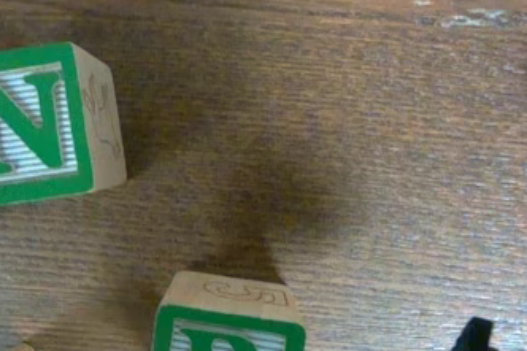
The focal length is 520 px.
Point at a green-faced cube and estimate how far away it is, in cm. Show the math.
Location: (24, 99)
Endpoints: (17, 49), (40, 198)
Apparent size = sqrt((40 - 17)^2 + (198 - 49)^2) = 151 px
Real size: about 3.0 cm
Distance from the camera = focal length * real size / apparent size = 520 * 3.0 / 151 = 10.3 cm
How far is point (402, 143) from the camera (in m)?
0.128
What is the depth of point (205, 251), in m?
0.134
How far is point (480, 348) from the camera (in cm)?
8.1
